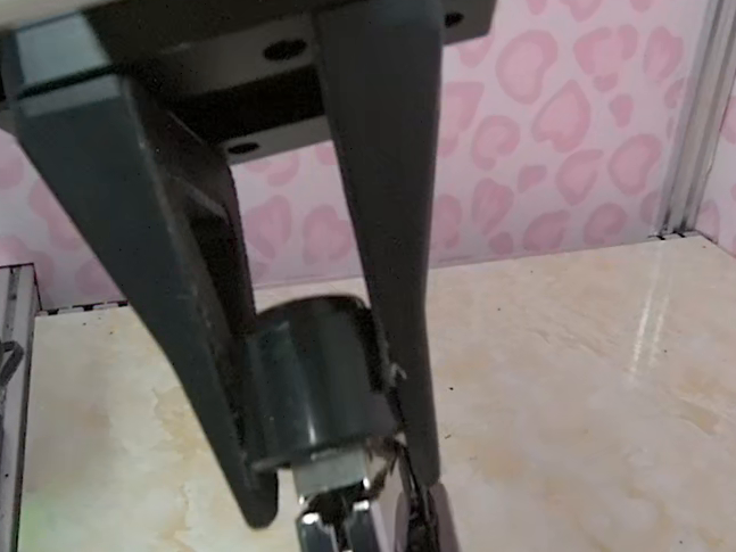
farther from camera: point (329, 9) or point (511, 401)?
Point (511, 401).

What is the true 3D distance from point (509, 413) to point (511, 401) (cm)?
1.7cm.

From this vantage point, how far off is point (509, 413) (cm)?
57.5cm.

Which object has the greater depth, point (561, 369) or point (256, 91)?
Point (561, 369).

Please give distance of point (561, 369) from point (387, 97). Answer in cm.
53.9cm.

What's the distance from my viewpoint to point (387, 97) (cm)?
12.3cm.

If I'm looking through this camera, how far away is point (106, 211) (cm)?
12.6cm.

